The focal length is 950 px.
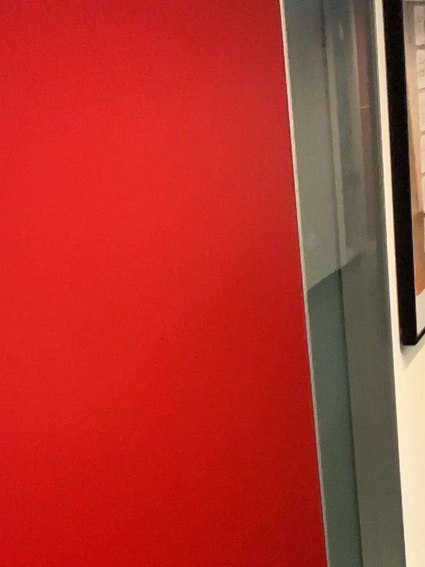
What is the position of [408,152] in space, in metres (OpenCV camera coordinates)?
(0.38, -0.25, 1.86)

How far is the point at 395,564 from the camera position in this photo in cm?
191

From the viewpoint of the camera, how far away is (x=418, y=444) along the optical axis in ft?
6.53

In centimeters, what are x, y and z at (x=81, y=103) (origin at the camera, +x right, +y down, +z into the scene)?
(-12, -16, 86)

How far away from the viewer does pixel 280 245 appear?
132cm

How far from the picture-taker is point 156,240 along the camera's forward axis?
992mm

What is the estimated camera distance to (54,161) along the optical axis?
82cm

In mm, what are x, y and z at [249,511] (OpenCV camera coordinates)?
(48, 292, 1195)

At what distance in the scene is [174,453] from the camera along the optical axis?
102 cm

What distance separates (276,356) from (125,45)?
517mm

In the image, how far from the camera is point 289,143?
54.2 inches

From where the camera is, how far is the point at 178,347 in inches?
40.7

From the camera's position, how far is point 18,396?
0.77 meters
